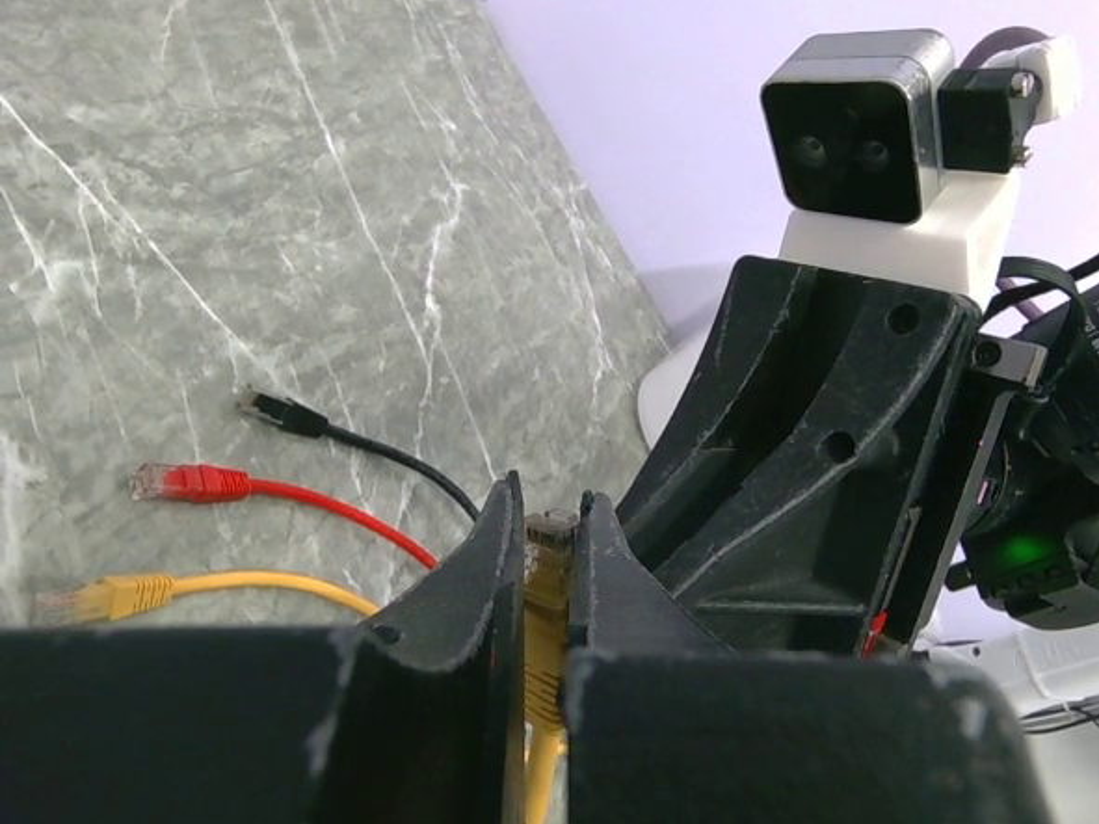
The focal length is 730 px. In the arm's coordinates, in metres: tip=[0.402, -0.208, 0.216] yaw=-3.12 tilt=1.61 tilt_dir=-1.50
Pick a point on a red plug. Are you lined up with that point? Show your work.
Red plug: at (158, 478)
Where the gripper would land if lowered straight down: (123, 725)
Error right in the picture ≈ -0.028 m (as if seen from straight overhead; perspective puts the point's pixel right of the landing spot)
Error up in the picture ≈ 0.086 m
Picture right, in the arm's axes = (cos(yaw), sin(yaw)) = (cos(-3.12), sin(-3.12)) = (-1.000, -0.022)
Picture up, in the arm's axes = (-sin(yaw), cos(yaw)) = (0.022, -1.000)
Move = error right · picture right + error up · picture up = -0.028 · (-1.000, -0.022) + 0.086 · (0.022, -1.000) = (0.030, -0.085) m
New position = tip + move = (0.402, -0.208) + (0.030, -0.085) = (0.432, -0.293) m
Distance to move = √(0.030² + (-0.085)²) = 0.090 m
Lined up (within 0.02 m)? 0.090 ≥ 0.02, so no
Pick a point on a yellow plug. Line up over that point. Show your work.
Yellow plug: at (118, 598)
Where the gripper would land if lowered straight down: (123, 725)
Error right in the picture ≈ -0.023 m
Error up in the picture ≈ 0.034 m
Picture right, in the arm's axes = (cos(yaw), sin(yaw)) = (cos(-3.12), sin(-3.12)) = (-1.000, -0.022)
Picture up, in the arm's axes = (-sin(yaw), cos(yaw)) = (0.022, -1.000)
Move = error right · picture right + error up · picture up = -0.023 · (-1.000, -0.022) + 0.034 · (0.022, -1.000) = (0.024, -0.033) m
New position = tip + move = (0.402, -0.208) + (0.024, -0.033) = (0.426, -0.241) m
Distance to move = √(0.024² + (-0.033)²) = 0.041 m
Lined up before moving (within 0.02 m)? 0.041 ≥ 0.02, so no
